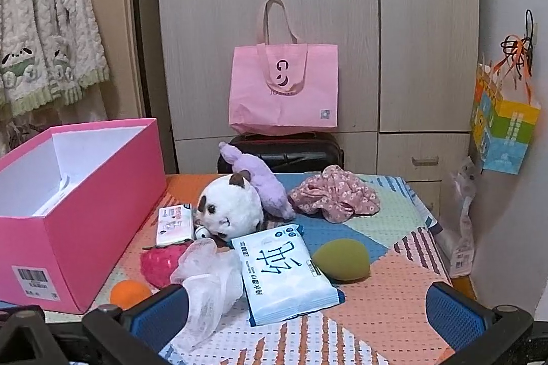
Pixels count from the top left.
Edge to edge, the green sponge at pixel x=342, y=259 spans 54 mm.
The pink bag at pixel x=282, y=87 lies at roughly 1066 mm from the camera.
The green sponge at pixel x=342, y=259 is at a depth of 346 mm.
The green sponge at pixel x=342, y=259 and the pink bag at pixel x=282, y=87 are 823 mm apart.
